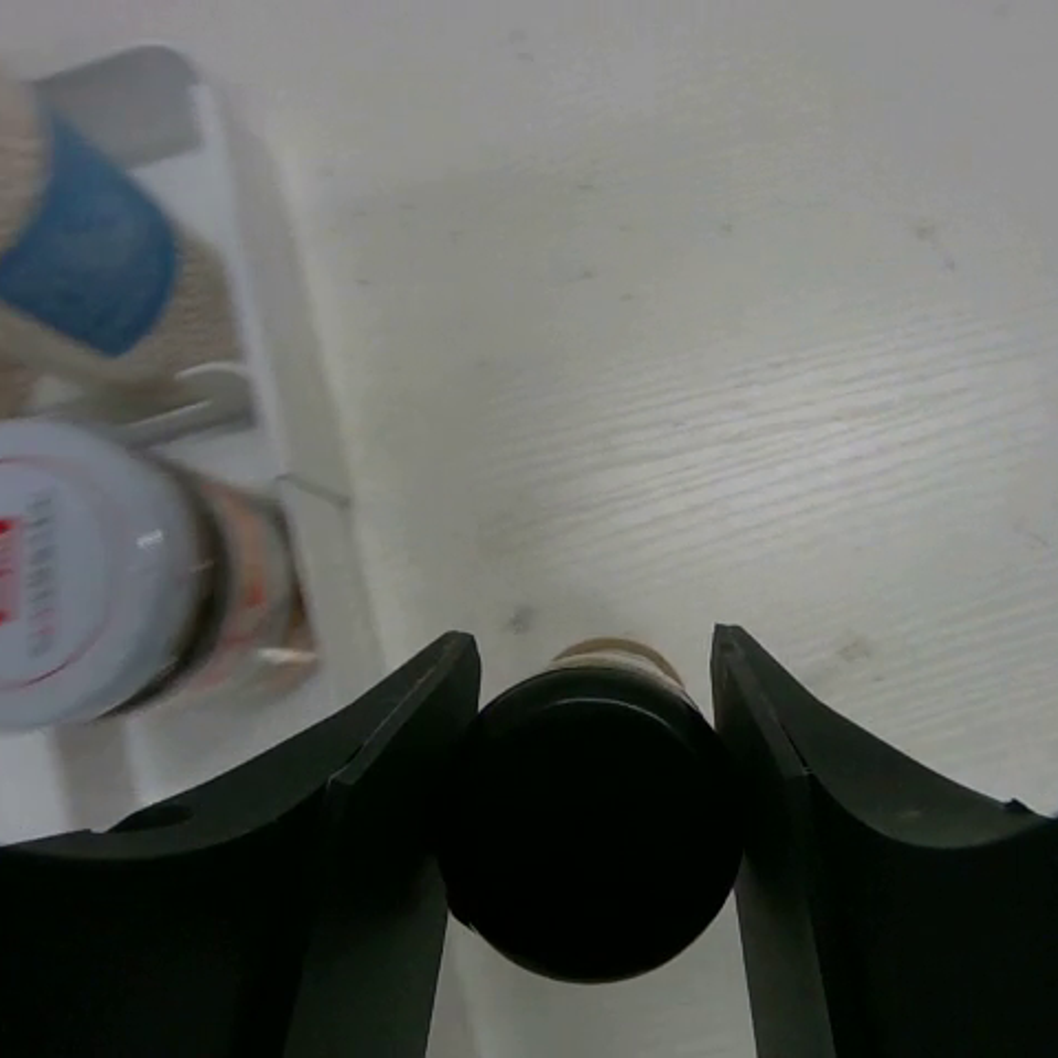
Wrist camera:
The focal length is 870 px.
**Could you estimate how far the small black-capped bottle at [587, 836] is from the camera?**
roughly 4.5 in

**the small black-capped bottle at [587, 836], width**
roughly 1.7 in

